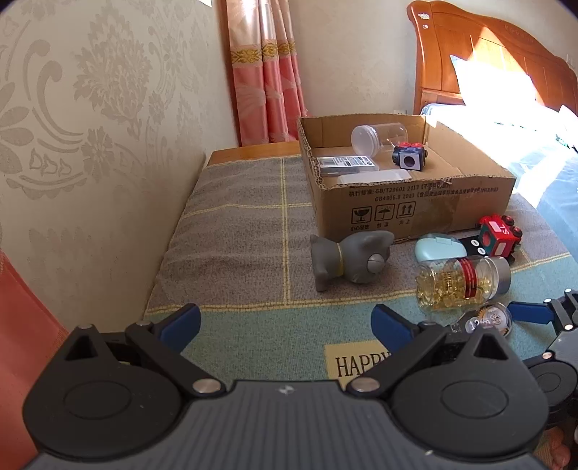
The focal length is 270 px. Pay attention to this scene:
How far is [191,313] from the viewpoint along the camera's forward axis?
0.398 ft

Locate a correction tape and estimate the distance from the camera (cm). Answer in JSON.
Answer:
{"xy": [490, 320], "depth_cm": 18.1}

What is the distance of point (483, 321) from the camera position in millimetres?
182

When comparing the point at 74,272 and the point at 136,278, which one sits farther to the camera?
the point at 136,278

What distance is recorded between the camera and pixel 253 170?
415 mm

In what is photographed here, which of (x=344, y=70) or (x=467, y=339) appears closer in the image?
(x=467, y=339)

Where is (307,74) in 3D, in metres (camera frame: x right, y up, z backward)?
(0.117, 0.882, -1.219)

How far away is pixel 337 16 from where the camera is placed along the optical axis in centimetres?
100.2

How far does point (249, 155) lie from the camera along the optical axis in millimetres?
479

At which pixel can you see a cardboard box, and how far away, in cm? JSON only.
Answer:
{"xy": [415, 206], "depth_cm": 24.7}

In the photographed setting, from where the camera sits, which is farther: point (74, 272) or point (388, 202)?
point (388, 202)

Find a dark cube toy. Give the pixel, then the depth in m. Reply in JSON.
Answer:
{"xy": [410, 156], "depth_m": 0.349}

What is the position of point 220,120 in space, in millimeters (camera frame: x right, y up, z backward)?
(-173, 322, -651)

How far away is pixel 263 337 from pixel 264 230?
132 millimetres

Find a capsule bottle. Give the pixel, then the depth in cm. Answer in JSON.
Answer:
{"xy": [462, 282], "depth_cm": 18.3}

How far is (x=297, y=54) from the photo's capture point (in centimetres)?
114.3

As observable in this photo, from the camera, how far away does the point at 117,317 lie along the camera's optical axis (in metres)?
0.194

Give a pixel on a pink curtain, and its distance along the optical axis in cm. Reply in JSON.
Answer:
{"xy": [266, 72], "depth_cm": 75.5}

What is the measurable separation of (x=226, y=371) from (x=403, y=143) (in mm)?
396

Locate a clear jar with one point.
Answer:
(378,139)

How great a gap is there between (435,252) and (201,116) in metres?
0.485

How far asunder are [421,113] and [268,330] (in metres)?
1.422

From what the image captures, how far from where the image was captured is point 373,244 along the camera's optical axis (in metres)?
0.216
